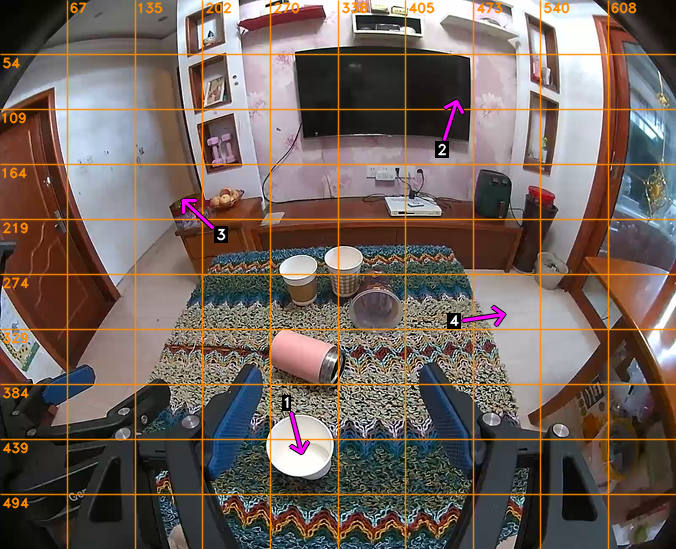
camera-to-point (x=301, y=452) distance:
0.30m
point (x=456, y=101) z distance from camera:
1.18m
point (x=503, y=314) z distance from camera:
1.33m
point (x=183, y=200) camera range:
1.32m
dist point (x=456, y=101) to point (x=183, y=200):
1.83m
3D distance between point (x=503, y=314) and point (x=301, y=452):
1.44m
